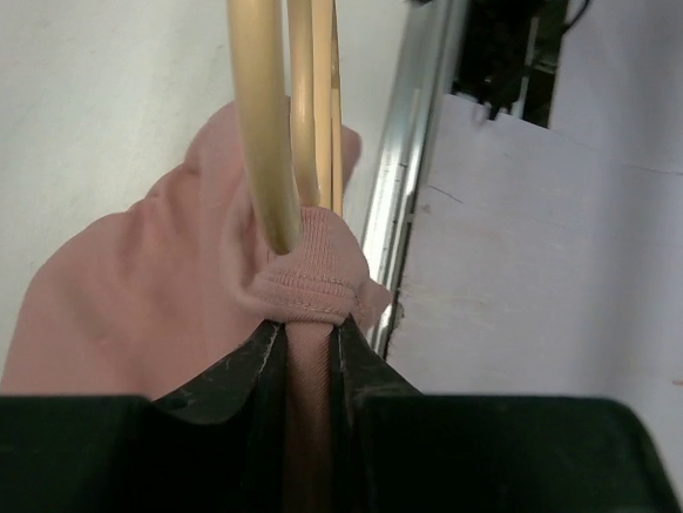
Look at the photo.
Input: Guess how far the point at [345, 90] is from the lens. Measure in inches. A rough figure will do. Tell me briefly.
Output: Approximately 16 inches.
Input: The point at [48, 79] — depth? Measure in inches. A rough figure will do. Answer in a sentence.
Output: It's roughly 14 inches from the lens.
Input: how far away is the point at [511, 275] from the camera in this shot
Measure in inches. A rough figure will do. Tell me briefly.
Output: 18 inches, roughly.
Input: In terms of distance from the camera, does the point at [324, 242] exceed the point at [543, 257]? (yes/no)
Output: No
Input: Please report the distance between the lens and the point at [633, 296]. Measure in inches. A rough figure will do. Tell me briefly.
Output: 19 inches from the camera.
Input: Distance of the point at [183, 203] from the lens? Measure in inches. A rough figure will do. Tell me briefly.
Output: About 14 inches.
Input: Distance, the point at [543, 257] to the point at [345, 90]? Measure in inches. A rough figure will do. Tell me briefly.
Output: Close to 10 inches.
